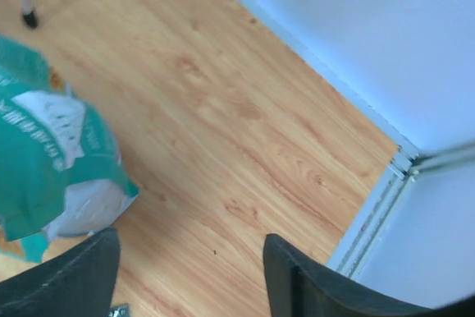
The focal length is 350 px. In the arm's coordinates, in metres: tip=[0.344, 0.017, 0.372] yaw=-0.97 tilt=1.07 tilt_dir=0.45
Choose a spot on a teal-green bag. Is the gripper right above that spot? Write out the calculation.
Teal-green bag: pixel (15, 140)
Spot straight below the gripper: (135, 252)
Error right in the picture: about -0.084 m
Error up in the picture: about 0.053 m
Picture right, in the arm's axes = (cos(yaw), sin(yaw)) = (cos(-0.97), sin(-0.97)) = (0.565, -0.825)
Picture up, in the arm's axes = (-sin(yaw), cos(yaw)) = (0.825, 0.565)
Move = error right * picture right + error up * picture up = -0.084 * (0.565, -0.825) + 0.053 * (0.825, 0.565) = (-0.004, 0.099) m
New position = tip + move = (0.344, 0.017) + (-0.004, 0.099) = (0.340, 0.116) m
Length of the move = sqrt((-0.004)^2 + 0.099^2) = 0.099 m
Lined up (within 0.02 m)? 0.099 >= 0.02, so no
